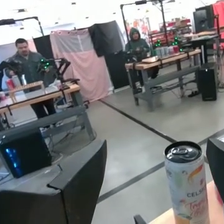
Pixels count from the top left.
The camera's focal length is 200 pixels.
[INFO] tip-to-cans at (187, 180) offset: 53 millimetres to the right, 124 millimetres down, 130 millimetres forward.
